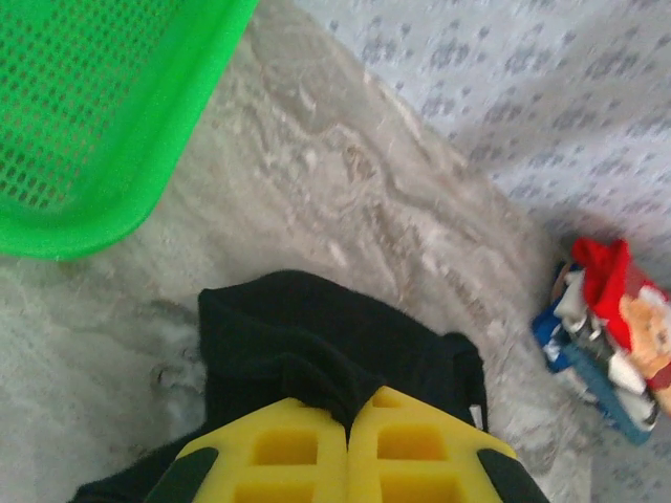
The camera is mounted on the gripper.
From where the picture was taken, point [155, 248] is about 0.346 m away.
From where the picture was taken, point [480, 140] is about 0.604 m away.
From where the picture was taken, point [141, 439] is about 0.318 m away.
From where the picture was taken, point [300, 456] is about 0.073 m away.
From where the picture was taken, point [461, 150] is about 0.634 m away.
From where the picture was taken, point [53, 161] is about 0.306 m away.
